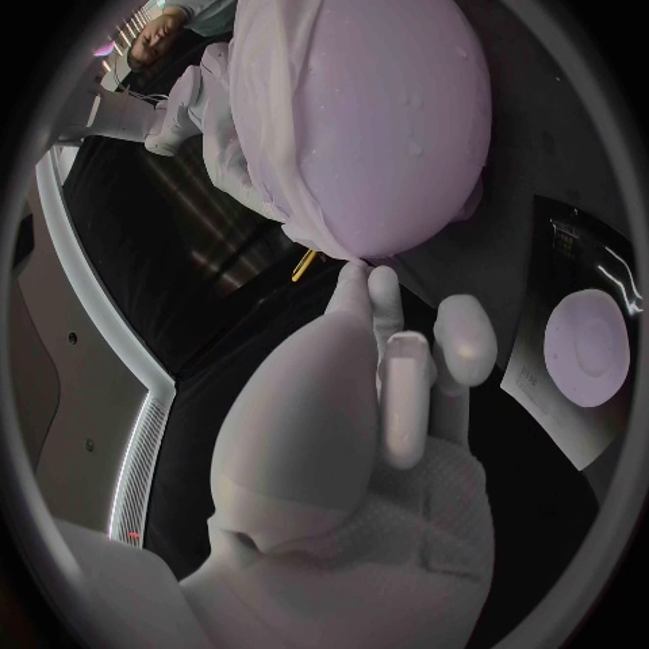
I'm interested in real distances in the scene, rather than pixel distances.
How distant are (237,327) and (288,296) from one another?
0.40 meters

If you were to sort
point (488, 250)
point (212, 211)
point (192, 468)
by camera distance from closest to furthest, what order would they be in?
point (488, 250) < point (192, 468) < point (212, 211)

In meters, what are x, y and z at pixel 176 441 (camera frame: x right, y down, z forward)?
(-0.902, 0.550, 0.782)

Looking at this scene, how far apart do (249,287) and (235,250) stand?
0.659 ft

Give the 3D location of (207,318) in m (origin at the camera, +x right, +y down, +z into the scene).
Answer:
(-0.797, -0.037, 1.056)

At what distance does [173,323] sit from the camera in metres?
0.99

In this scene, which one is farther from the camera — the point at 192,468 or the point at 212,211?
the point at 212,211

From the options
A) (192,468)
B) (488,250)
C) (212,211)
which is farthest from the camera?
(212,211)

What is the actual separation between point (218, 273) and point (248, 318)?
0.968ft

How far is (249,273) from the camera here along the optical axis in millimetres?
1055

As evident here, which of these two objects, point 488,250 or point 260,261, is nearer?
point 488,250

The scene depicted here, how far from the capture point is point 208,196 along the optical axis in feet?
2.64

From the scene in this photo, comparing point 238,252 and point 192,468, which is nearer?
point 192,468

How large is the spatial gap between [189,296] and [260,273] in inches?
18.92

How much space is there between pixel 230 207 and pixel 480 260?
3.706 ft

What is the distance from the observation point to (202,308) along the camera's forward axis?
3.353 feet

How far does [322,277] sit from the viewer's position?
3.326 ft

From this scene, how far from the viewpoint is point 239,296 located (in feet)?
3.55

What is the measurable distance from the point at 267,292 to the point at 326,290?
0.44 meters

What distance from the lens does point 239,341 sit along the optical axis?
1034 mm

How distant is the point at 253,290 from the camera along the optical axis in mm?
1097

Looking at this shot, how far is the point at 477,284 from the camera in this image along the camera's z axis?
0.509 ft

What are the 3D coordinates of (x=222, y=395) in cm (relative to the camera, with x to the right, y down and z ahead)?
(-55.0, 28.9, 83.1)
